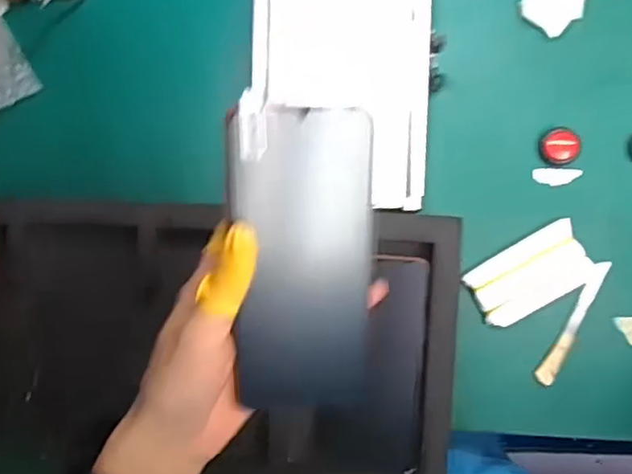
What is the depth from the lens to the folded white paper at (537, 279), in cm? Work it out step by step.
Edge pixels: (477, 306), (582, 246)
Actual size across the line of sight ≈ 10.3 cm
Apparent size = sqrt((582 - 477)^2 + (306 - 246)^2) = 121 px
Focal length ≈ 620 px
Depth = focal length * actual size / apparent size = 620 * 10.3 / 121 = 52.8 cm
